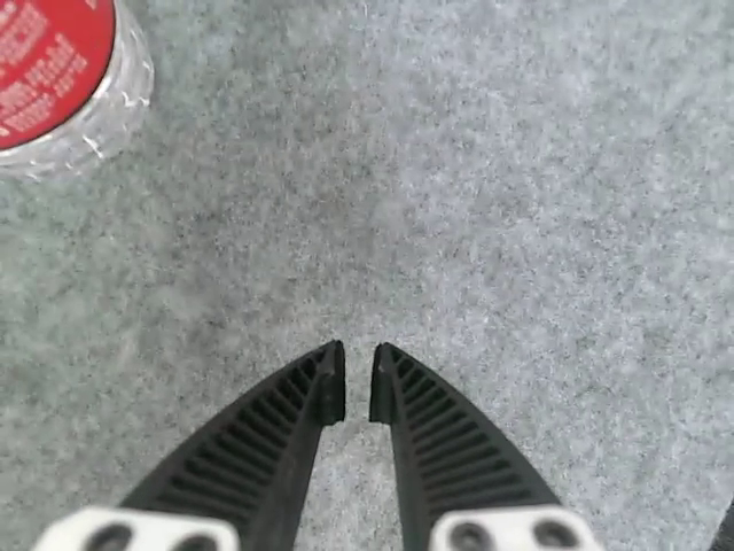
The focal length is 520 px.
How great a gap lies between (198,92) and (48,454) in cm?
12.1

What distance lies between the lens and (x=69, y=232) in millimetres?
161

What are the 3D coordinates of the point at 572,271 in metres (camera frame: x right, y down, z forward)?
(0.065, -0.002, 0.174)

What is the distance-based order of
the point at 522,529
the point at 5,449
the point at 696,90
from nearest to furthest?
the point at 522,529
the point at 5,449
the point at 696,90

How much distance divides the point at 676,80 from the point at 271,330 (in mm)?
162

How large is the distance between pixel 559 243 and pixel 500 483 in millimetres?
107

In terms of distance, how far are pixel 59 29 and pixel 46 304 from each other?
0.291 ft

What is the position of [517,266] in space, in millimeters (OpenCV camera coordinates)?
(47, -3, 173)

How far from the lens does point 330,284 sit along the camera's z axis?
167mm

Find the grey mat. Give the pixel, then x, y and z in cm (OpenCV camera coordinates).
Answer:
[517, 172], at (4.7, -3.5, 17.4)

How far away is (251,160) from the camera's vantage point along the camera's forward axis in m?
0.166

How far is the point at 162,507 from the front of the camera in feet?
0.254

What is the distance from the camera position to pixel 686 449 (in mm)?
175

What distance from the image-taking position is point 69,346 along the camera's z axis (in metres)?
0.160

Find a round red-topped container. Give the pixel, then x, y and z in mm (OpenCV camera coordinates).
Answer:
(52, 69), at (-68, -43, 108)

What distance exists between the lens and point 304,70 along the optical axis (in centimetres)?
16.8

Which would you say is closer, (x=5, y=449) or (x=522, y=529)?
(x=522, y=529)

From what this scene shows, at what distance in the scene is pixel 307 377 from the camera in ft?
0.384
